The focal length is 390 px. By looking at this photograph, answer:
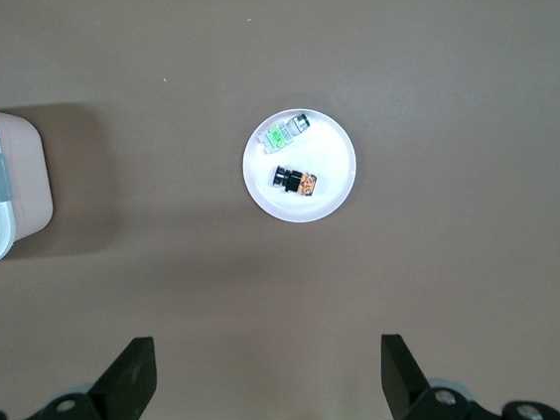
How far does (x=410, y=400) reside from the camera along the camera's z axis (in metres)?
0.113

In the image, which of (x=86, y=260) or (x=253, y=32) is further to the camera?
(x=86, y=260)

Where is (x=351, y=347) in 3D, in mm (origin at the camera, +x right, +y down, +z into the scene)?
(130, 247, 692)

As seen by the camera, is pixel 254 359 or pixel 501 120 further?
pixel 254 359

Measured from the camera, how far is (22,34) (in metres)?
0.632

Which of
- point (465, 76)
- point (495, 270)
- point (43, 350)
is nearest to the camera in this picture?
point (465, 76)

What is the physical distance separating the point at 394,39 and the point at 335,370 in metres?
0.583

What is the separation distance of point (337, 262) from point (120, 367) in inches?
22.21

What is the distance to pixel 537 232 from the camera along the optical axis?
0.642m

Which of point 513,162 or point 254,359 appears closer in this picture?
point 513,162

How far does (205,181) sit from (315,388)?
42.8 centimetres

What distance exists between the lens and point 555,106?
606 mm

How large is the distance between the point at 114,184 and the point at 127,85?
0.546ft

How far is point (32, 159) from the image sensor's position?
615 millimetres

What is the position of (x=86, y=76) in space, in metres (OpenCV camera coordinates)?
(-0.319, -0.220, 0.638)

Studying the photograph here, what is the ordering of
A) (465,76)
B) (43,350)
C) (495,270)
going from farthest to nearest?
(43,350) → (495,270) → (465,76)

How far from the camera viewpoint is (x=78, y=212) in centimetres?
67.6

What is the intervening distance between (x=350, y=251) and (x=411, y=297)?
137 mm

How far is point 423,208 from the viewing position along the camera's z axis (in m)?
0.645

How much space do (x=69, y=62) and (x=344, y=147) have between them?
47.5 cm

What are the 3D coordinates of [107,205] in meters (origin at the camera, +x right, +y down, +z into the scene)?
(-0.297, -0.009, 0.672)

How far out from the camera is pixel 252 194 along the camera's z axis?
2.092 ft

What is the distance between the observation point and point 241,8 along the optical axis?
608mm
